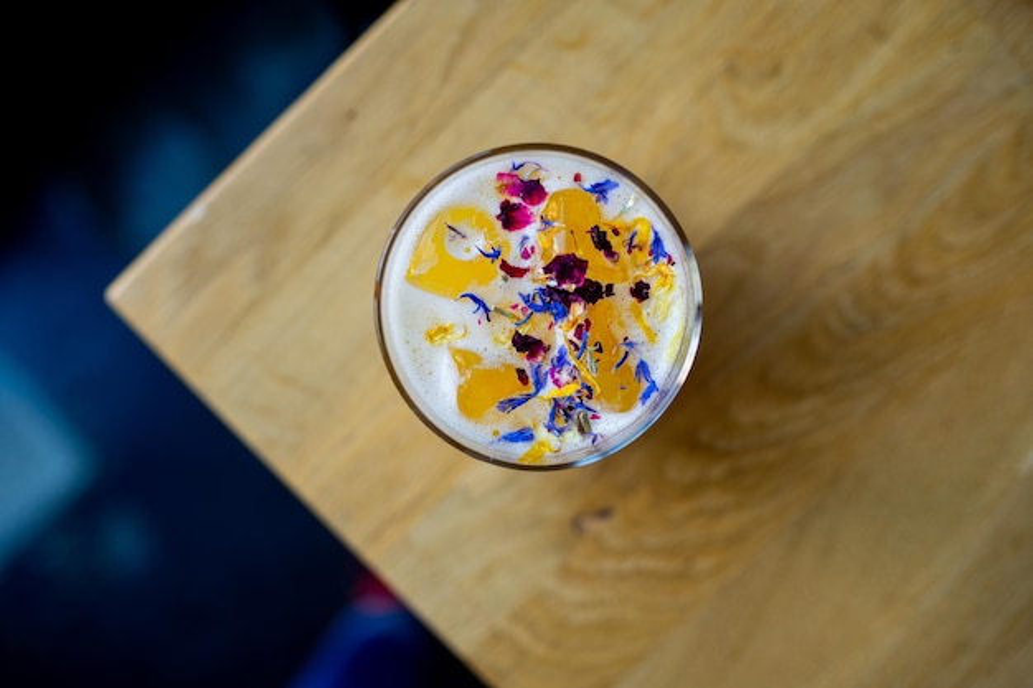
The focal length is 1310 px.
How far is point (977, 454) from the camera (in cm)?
36.4
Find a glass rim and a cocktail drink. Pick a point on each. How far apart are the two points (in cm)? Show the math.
Glass rim: at (683, 350), depth: about 34.0 cm
Cocktail drink: at (537, 306), depth: about 33.1 cm
Difference across the image: about 4.0 cm
Depth difference = 34.0 - 33.1 = 0.9 cm
Straight-line distance = sqrt(difference across the image^2 + depth difference^2) = sqrt(4.0^2 + 0.9^2) = 4.1 cm
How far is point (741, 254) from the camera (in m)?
0.36
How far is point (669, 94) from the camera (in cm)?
35.8
